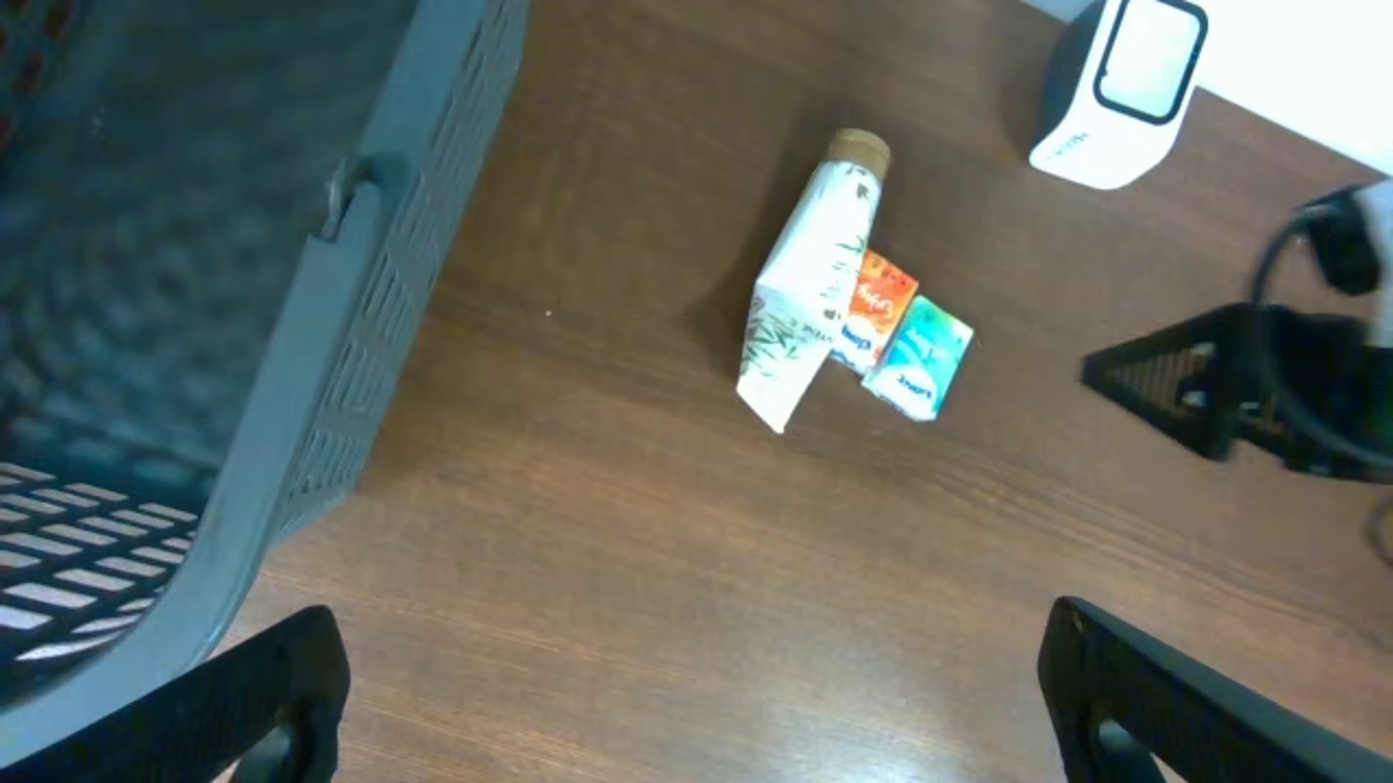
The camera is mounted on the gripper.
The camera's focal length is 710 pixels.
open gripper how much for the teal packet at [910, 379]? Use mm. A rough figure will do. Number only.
50
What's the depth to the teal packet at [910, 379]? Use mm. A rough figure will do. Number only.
487
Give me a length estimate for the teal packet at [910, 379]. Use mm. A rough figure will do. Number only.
77
